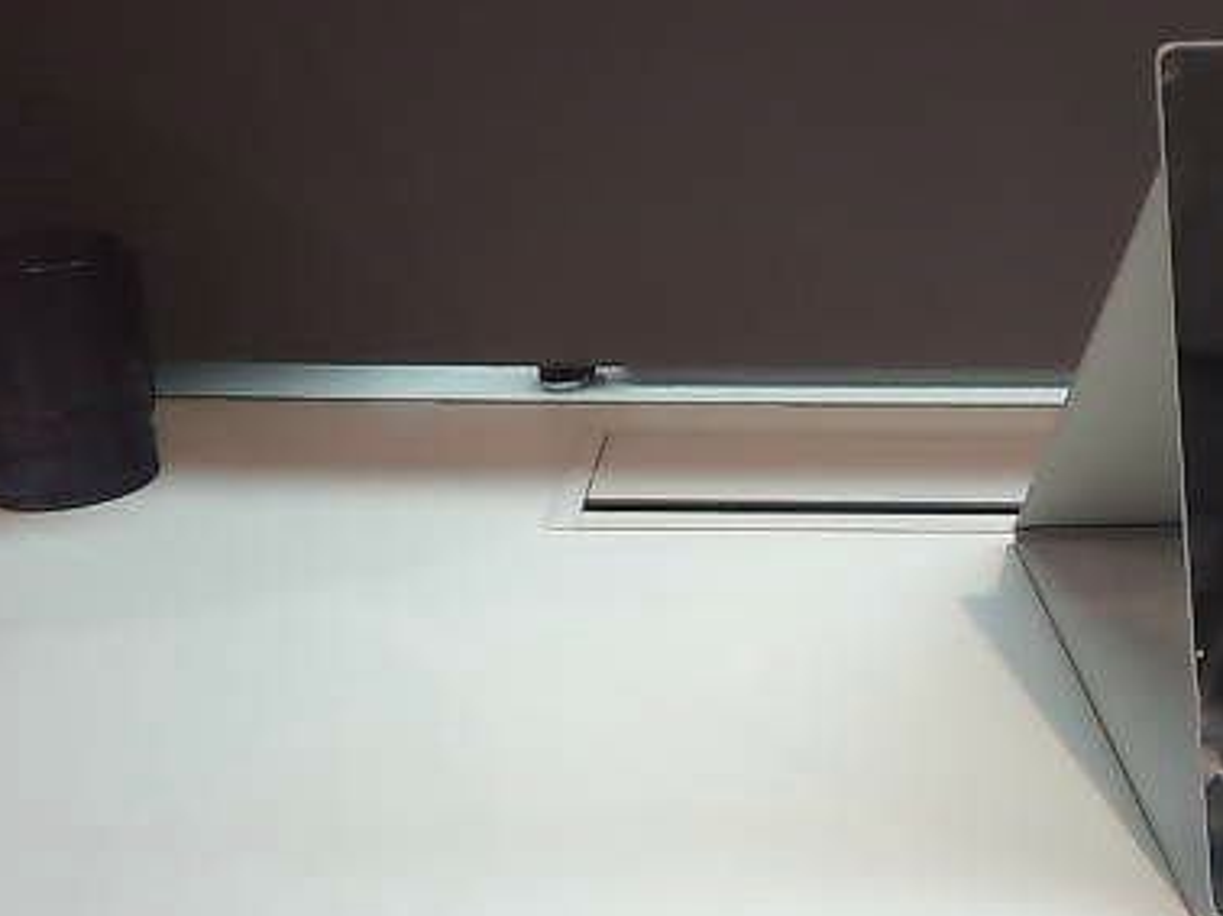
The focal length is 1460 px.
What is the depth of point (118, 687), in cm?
47.1
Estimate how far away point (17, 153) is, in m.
0.66
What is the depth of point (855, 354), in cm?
69.8
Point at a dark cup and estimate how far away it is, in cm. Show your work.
Location: (40, 367)
Edges: (24, 233), (60, 509)
Apparent size = √((60 - 24)² + (509 - 233)²) = 278 px
Actual size ≈ 11.0 cm
Distance = focal length · actual size / apparent size = 1460 · 11.0 / 278 = 57.8 cm
